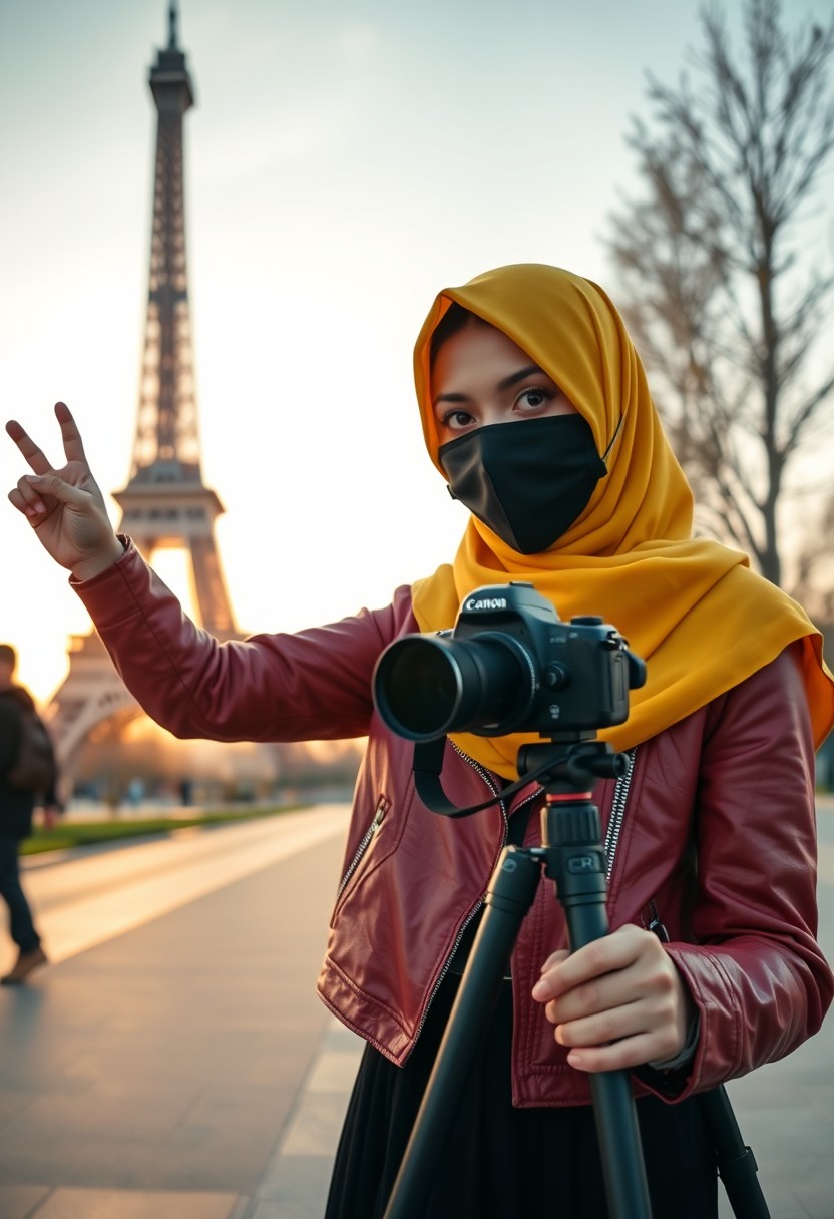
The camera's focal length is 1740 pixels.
Which one is less deep in the scene, the jacket zipper near <480, 903> or the camera lens? -> The camera lens
I need to know which is nearer the camera, the black face mask or the dslr camera. -> The dslr camera
What does the camera lens measure lengthwise? Give it in meters. No need to be exact. -> 0.1 m
Can u tell how long the dslr camera is
Give it in meters. No need to be exact. -> 0.2 m
Please report the distance between the lens and the jacket sleeve near <235, 668>. Give it in meters. No need to be exact. -> 1.5 m
Between the jacket sleeve near <235, 668> and the jacket zipper near <480, 903>, how far is it? Give it in meters. No need to be exact. -> 0.3 m
